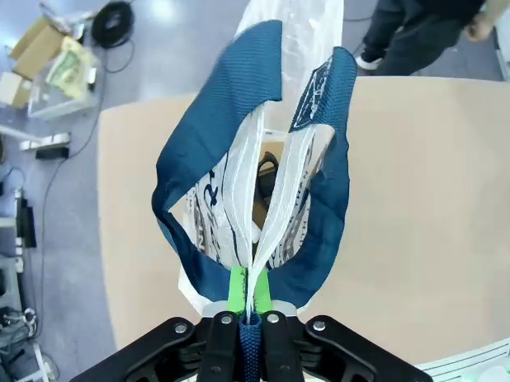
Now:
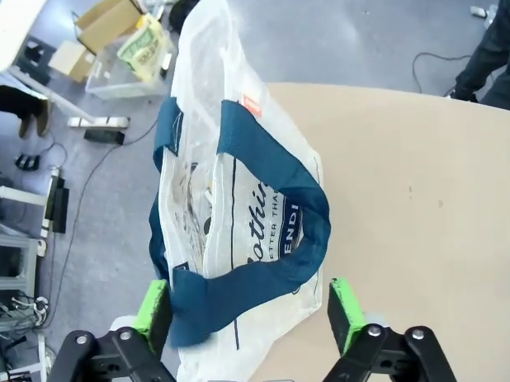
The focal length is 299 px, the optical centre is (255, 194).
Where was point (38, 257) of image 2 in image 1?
[18, 274]
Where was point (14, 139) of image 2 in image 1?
out of view
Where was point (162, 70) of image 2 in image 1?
[89, 85]
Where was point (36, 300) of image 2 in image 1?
[24, 313]
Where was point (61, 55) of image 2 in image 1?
[3, 87]
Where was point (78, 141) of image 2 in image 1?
[32, 162]
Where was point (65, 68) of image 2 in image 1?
[8, 98]
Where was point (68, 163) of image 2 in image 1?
[26, 184]
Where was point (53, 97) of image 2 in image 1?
[3, 127]
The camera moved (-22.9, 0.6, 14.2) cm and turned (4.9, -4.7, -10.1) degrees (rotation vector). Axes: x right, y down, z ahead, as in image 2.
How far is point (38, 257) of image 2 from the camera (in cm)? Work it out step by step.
Same point in image 1: (18, 274)
Lens distortion: too large to triangulate
Depth by eye ≈ 159.7 cm
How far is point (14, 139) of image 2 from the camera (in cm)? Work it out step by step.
Same point in image 1: out of view, so can't triangulate
Depth by eye ≈ 194.3 cm
